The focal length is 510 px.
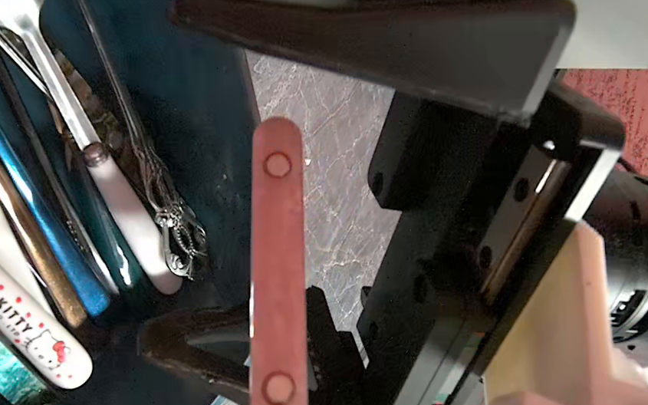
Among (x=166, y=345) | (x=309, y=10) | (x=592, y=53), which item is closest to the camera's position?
(x=309, y=10)

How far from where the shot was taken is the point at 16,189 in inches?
6.71

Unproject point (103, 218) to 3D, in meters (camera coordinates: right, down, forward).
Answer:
(-0.088, 0.006, 0.200)

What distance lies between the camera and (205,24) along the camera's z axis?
0.112 meters

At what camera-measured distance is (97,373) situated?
20.9cm

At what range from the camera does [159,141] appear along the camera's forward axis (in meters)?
0.220

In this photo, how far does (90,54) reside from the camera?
0.193 m

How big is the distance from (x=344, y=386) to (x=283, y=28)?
112 mm

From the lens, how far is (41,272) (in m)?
0.183

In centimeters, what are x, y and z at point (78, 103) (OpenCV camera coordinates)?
(-8.2, -3.0, 17.2)

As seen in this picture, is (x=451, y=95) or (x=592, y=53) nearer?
(x=451, y=95)

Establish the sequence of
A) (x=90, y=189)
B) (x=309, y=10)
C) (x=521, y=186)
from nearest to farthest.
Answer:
(x=309, y=10), (x=521, y=186), (x=90, y=189)

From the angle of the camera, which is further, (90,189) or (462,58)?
(90,189)

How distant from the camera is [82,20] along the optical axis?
18.9 centimetres

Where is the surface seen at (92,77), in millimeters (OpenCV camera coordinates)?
(-87, -43, 194)

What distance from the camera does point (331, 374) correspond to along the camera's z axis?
174mm

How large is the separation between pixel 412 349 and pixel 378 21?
83 millimetres

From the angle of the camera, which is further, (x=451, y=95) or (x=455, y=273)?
(x=455, y=273)

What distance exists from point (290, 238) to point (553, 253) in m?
0.070

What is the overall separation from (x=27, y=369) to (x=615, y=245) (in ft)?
0.647

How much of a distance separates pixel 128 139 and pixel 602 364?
170mm

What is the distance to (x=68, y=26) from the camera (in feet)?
0.606
